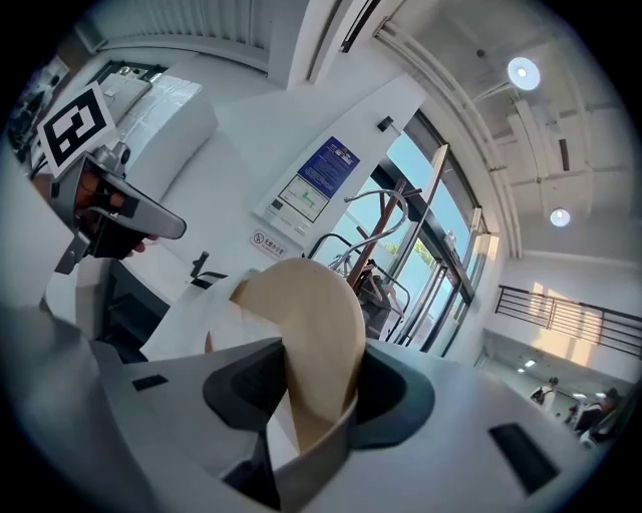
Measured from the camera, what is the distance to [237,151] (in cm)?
82.3

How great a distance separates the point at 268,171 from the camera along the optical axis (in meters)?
0.91

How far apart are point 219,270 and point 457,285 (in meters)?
3.52

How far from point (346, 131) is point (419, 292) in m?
2.15

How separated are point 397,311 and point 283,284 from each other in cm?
122.3

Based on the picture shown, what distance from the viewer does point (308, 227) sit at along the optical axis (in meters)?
1.01

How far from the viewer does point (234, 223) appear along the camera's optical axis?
889 millimetres

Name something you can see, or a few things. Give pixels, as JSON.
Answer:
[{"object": "pale wooden hanger", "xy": [305, 300]}]

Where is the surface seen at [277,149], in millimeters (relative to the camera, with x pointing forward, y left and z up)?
(900, 305, 767)

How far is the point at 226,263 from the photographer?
2.952 feet

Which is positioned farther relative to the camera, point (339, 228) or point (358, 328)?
point (339, 228)

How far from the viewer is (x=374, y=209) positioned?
1.60 m

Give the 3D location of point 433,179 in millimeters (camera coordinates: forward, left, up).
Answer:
(1790, -1674, 1185)

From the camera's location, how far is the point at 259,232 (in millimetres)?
948

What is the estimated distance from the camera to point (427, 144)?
1.95 metres

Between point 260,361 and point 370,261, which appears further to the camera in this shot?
point 370,261

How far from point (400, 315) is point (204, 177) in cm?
173.4

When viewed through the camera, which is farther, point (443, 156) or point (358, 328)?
point (443, 156)
